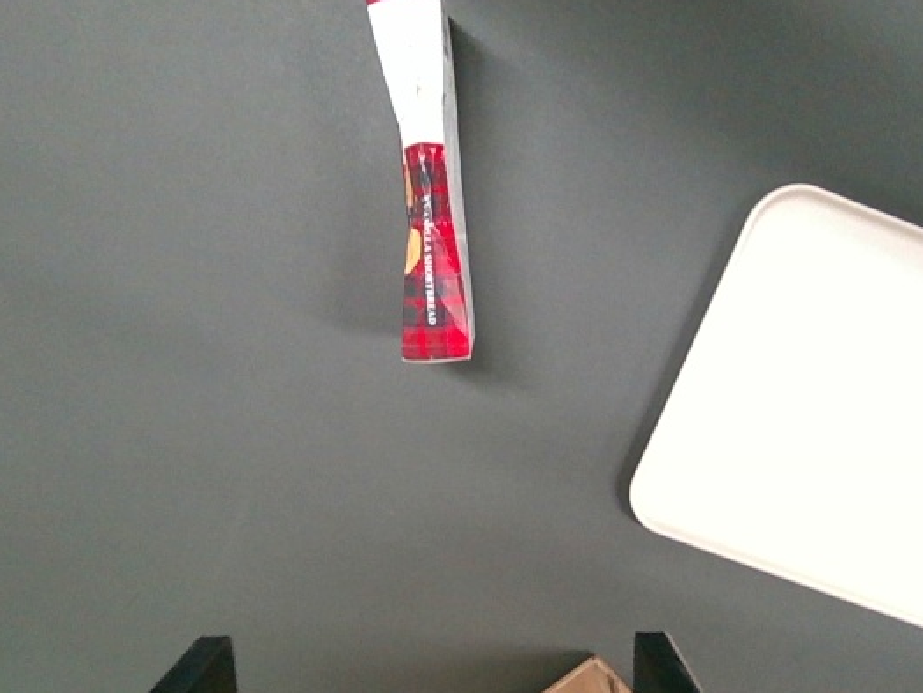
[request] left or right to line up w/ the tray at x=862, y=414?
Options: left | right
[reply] right
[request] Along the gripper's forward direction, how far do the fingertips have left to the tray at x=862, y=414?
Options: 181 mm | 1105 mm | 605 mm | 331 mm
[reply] 331 mm
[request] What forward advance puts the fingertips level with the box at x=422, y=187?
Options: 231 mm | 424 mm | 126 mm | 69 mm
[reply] 231 mm
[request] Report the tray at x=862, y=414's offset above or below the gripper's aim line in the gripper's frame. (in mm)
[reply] Up 3 mm
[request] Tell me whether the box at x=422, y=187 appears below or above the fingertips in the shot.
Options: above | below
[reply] above
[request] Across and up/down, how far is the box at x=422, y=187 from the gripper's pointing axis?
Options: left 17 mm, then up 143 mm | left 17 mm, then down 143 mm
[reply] left 17 mm, then up 143 mm
